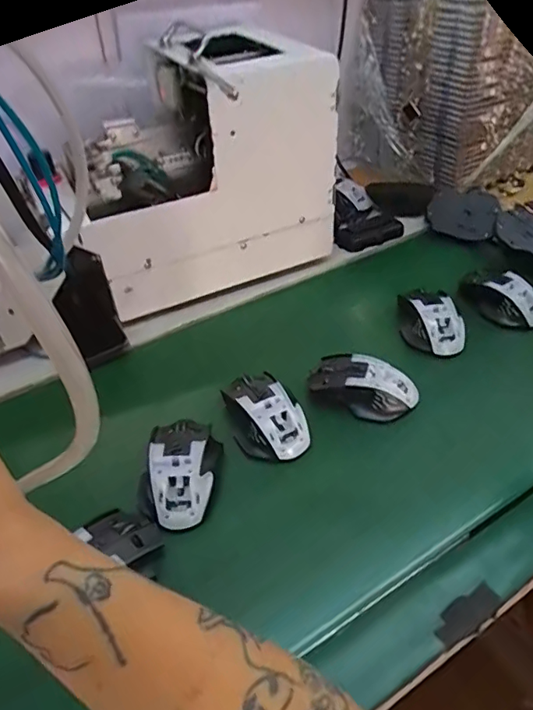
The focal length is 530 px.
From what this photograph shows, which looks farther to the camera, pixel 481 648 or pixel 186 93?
pixel 481 648

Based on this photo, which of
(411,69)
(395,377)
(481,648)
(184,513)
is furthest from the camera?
(481,648)

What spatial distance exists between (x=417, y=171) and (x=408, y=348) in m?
0.449

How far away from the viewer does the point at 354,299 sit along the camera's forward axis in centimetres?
85.6

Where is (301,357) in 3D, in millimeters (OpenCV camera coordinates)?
(57, 4, 872)

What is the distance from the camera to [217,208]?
0.657 metres

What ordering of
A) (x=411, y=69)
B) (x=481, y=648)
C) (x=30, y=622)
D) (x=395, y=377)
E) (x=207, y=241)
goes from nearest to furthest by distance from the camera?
(x=30, y=622), (x=395, y=377), (x=207, y=241), (x=411, y=69), (x=481, y=648)

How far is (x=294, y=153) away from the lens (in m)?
0.664

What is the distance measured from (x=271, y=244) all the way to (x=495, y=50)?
43.9cm

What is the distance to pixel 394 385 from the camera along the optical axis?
57.1 cm

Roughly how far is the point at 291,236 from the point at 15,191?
0.402 metres

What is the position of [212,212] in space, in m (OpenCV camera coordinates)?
(-0.067, -0.177, 0.657)

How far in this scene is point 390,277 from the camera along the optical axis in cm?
86.6

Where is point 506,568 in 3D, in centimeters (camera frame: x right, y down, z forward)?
(19.2, 17.1, 42.4)

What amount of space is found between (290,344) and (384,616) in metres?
0.484

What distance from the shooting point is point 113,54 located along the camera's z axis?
30.74 inches

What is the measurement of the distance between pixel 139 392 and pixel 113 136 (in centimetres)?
32.4

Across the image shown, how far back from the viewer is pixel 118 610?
0.220m

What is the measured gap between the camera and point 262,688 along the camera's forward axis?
9.59 inches

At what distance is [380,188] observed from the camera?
91.0cm

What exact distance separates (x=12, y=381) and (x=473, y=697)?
3.433 feet

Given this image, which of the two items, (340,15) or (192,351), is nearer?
(192,351)

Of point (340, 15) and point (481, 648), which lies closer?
point (340, 15)
